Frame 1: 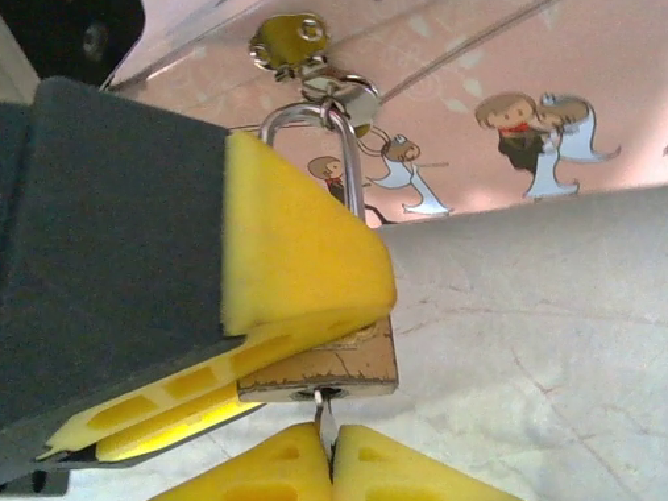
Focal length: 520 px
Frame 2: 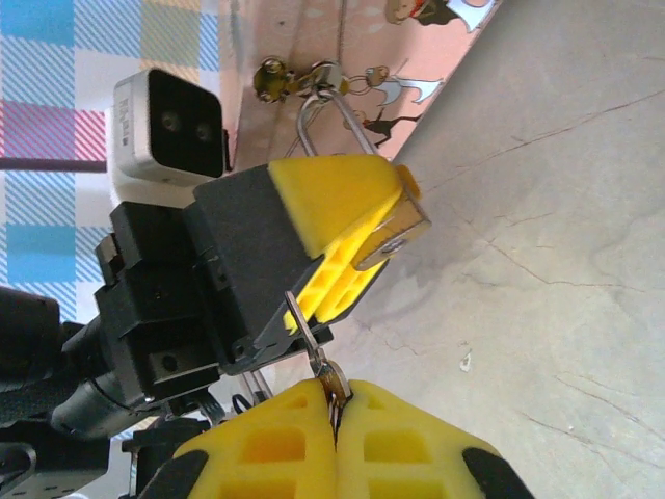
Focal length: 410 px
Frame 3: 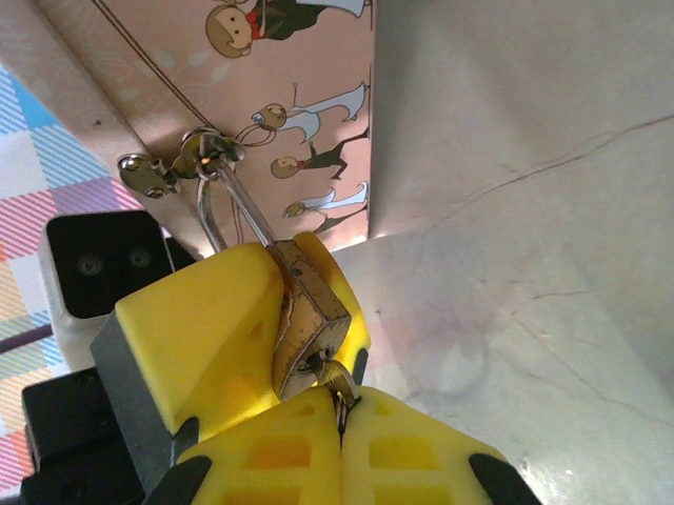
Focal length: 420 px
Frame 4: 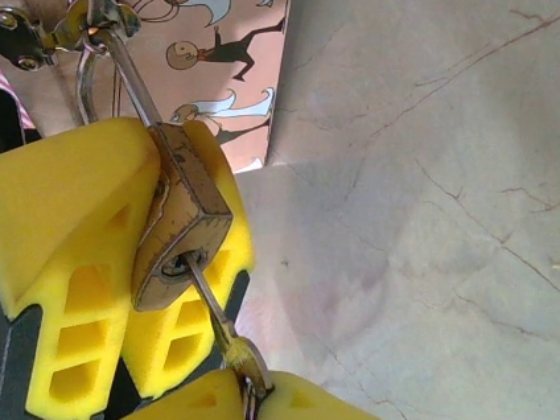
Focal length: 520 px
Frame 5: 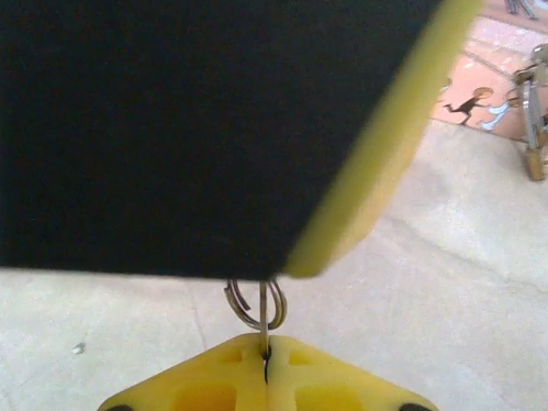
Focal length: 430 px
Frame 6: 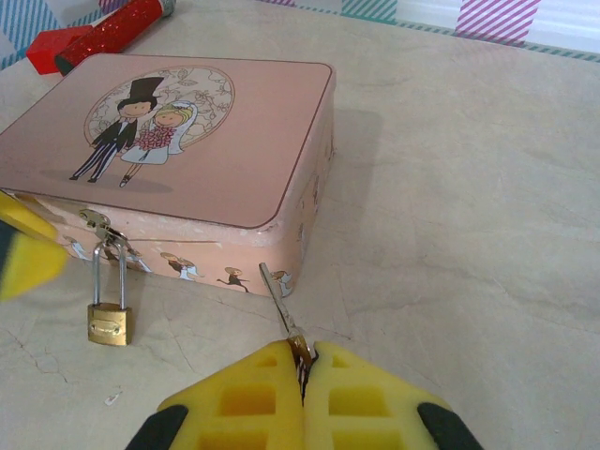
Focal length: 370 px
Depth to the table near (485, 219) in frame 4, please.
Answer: ~10.5 centimetres
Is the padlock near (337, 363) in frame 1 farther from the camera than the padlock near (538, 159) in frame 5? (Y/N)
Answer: N
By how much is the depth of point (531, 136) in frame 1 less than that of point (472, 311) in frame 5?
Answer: 11.5 centimetres
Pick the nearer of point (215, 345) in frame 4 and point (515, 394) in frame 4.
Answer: point (515, 394) in frame 4
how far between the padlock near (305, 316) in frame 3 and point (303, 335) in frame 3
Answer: ~0.4 centimetres
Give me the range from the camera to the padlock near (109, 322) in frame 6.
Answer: ~25.0 centimetres
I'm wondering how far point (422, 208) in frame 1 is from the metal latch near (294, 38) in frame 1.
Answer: ~6.8 centimetres
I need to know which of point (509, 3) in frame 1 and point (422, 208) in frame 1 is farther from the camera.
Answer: point (422, 208) in frame 1
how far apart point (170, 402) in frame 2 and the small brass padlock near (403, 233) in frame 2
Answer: ~12.0 centimetres
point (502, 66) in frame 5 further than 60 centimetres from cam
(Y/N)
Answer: N
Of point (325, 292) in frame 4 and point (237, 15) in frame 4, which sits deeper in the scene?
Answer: point (325, 292) in frame 4
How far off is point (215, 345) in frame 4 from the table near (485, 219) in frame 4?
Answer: ~7.1 centimetres
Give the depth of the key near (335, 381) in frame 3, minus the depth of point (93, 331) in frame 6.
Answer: -16.5 centimetres
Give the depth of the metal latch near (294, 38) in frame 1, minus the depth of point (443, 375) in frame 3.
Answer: -5.6 centimetres
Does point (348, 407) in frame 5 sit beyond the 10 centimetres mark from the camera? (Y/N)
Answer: N
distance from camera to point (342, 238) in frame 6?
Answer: ~29.7 centimetres
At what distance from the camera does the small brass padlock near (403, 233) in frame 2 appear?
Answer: ~13.1 centimetres
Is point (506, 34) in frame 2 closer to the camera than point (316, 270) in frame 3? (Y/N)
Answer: N
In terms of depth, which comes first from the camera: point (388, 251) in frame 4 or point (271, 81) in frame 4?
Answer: point (388, 251) in frame 4
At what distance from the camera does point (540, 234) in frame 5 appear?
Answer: ~29.5 centimetres
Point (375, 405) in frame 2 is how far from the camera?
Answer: ~7.9 centimetres
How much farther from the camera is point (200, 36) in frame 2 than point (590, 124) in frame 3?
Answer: 58.2 centimetres
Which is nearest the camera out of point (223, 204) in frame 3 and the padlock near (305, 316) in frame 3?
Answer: the padlock near (305, 316) in frame 3
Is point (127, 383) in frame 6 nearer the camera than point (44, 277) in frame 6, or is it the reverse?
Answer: point (44, 277) in frame 6
